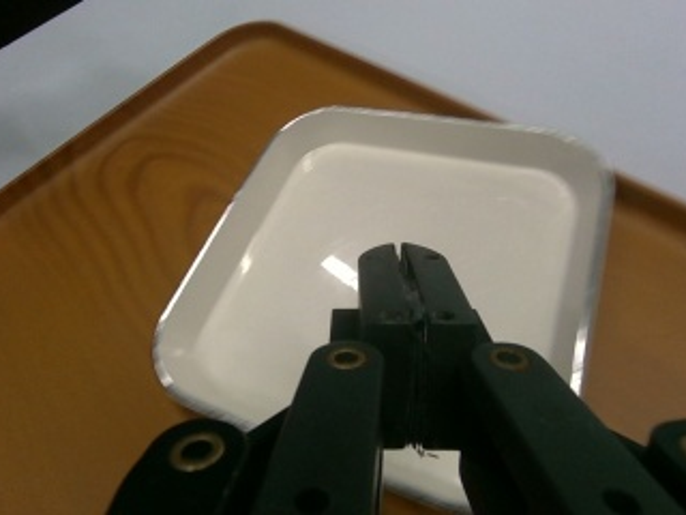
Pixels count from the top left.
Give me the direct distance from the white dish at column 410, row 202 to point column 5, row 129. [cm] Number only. 30.5
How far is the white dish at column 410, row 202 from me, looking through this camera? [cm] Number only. 21.2
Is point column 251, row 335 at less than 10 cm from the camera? no
